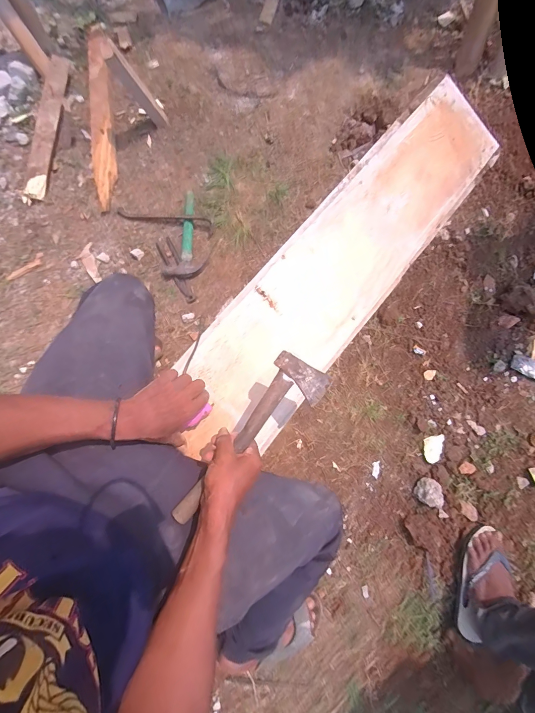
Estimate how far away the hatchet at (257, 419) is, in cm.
50.9
